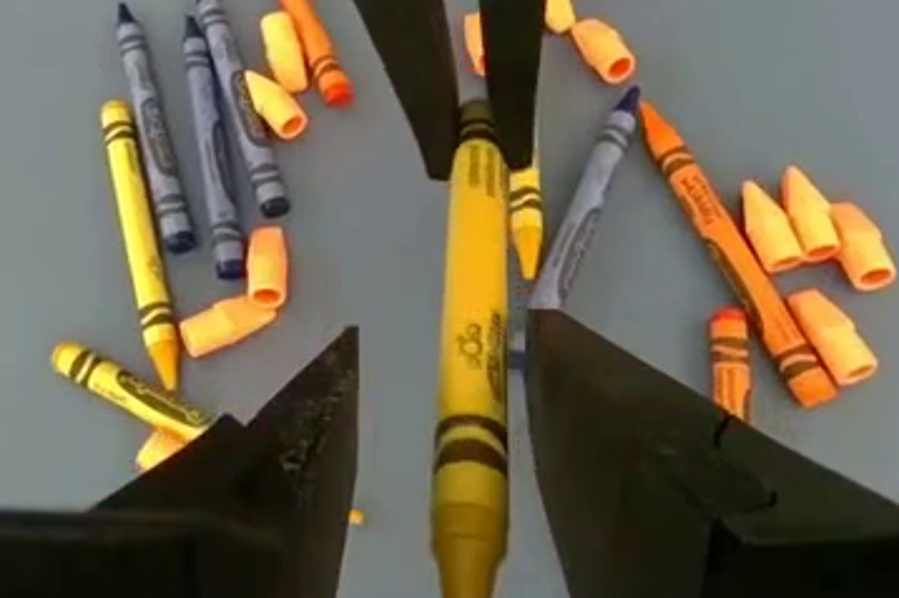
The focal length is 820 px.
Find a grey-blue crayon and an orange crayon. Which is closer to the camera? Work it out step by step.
Grey-blue crayon: pixel (252, 134), depth ≈ 24.1 cm
Orange crayon: pixel (804, 375), depth ≈ 19.7 cm
Depths: 19.7 < 24.1
Answer: orange crayon
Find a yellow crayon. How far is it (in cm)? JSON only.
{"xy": [470, 435], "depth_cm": 9.5}
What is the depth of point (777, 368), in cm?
20.4
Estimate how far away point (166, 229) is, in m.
0.231
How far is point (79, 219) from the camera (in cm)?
24.2
